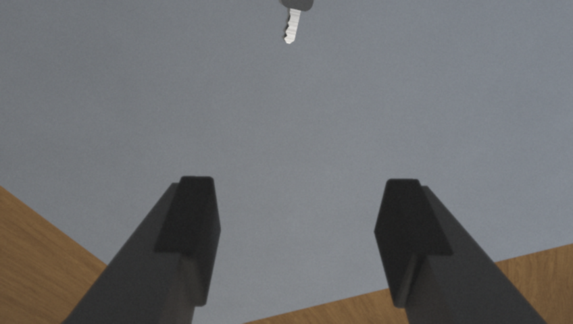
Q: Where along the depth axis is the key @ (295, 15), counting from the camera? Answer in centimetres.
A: Roughly 24.4 centimetres from the viewpoint.
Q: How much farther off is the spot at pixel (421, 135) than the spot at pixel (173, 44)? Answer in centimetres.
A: Close to 5.6 centimetres.
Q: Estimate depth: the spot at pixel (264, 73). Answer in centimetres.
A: It's 27.4 centimetres away.
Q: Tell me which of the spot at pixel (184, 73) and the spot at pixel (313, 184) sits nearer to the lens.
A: the spot at pixel (184, 73)
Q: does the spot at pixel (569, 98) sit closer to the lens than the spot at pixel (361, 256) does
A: Yes
